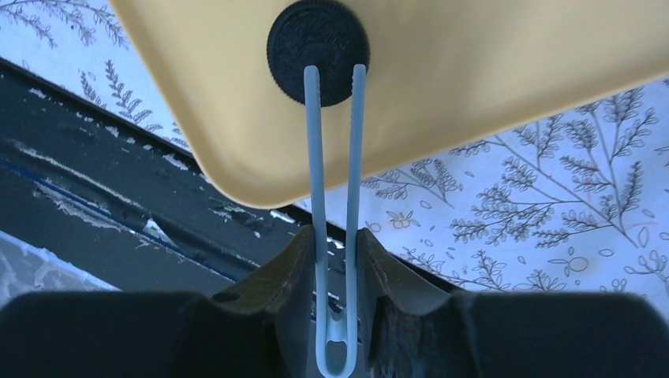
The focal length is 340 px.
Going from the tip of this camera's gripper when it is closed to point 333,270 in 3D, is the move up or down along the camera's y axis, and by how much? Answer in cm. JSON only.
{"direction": "down", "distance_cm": 2.9}

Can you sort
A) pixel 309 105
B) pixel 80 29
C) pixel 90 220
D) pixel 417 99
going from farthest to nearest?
pixel 90 220, pixel 80 29, pixel 417 99, pixel 309 105

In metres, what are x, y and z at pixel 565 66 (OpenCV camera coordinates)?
(0.096, -0.054, 0.143)

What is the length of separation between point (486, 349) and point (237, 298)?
5.4 centimetres

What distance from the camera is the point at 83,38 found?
0.597 ft

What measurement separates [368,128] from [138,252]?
177 millimetres

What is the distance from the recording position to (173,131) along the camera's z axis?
194mm

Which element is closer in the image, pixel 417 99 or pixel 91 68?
pixel 417 99

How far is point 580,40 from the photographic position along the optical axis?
0.138 m

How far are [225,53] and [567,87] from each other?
158 mm

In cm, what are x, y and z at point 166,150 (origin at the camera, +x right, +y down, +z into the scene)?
(-10.1, -2.5, 20.1)

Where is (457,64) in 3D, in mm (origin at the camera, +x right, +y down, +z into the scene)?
(53, -57, 150)

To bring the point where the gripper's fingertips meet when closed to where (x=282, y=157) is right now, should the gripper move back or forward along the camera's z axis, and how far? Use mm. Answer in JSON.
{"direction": "forward", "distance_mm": 35}

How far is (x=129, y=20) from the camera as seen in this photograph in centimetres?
16.2

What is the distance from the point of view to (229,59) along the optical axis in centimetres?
16.9

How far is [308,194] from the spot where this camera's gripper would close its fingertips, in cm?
3.5

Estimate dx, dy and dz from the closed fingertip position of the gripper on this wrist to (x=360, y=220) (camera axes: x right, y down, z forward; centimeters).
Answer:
(1.3, -0.2, 4.4)

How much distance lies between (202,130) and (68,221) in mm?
132

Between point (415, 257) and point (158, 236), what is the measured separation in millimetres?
166

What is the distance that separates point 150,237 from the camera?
0.734 ft

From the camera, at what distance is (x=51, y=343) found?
31mm

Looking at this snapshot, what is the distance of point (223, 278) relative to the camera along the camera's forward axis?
224 mm

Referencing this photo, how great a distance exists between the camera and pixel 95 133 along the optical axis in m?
0.204

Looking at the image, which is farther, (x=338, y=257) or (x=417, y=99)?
(x=338, y=257)

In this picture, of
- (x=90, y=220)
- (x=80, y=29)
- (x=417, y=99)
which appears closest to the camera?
(x=417, y=99)

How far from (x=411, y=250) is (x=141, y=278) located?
18.7cm

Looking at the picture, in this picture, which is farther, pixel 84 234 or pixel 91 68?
pixel 84 234
